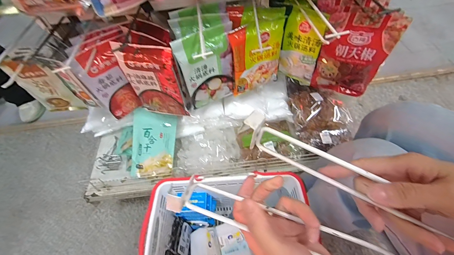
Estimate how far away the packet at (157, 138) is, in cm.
71.7
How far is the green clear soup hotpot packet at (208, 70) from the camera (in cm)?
59.8
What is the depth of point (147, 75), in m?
0.573
